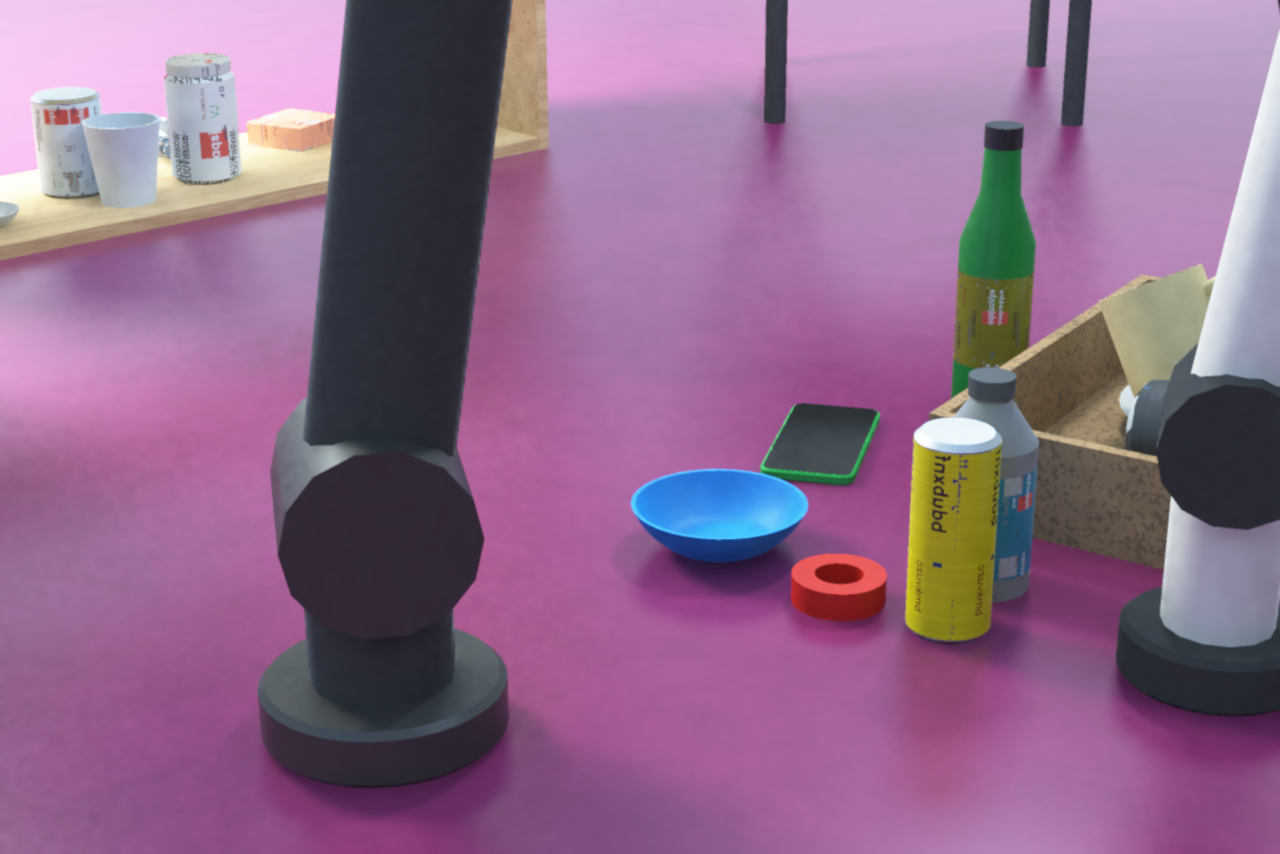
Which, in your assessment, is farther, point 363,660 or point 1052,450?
point 1052,450

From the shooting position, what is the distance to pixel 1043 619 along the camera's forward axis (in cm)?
130.0

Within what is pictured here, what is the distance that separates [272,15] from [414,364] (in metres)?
2.479

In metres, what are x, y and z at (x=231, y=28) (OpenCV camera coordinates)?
(-0.658, -0.642, 3.287)

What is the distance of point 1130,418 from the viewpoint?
1.404 meters

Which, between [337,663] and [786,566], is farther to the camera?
[786,566]

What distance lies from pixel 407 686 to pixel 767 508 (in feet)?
1.265

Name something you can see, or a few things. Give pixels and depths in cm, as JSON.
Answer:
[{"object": "can", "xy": [952, 530], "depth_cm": 123.6}]

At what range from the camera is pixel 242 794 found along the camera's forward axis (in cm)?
110.8

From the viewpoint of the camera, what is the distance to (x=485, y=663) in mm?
1174

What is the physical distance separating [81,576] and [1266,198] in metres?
0.793

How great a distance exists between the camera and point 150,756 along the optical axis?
1.147m

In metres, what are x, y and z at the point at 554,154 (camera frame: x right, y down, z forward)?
(-0.104, -0.331, 2.475)

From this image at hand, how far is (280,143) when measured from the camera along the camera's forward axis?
244.1 centimetres

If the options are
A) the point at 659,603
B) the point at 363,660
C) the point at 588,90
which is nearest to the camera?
the point at 363,660

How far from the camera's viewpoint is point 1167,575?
3.960 ft

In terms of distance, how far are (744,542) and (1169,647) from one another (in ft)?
0.957

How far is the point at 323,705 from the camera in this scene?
112.9 centimetres
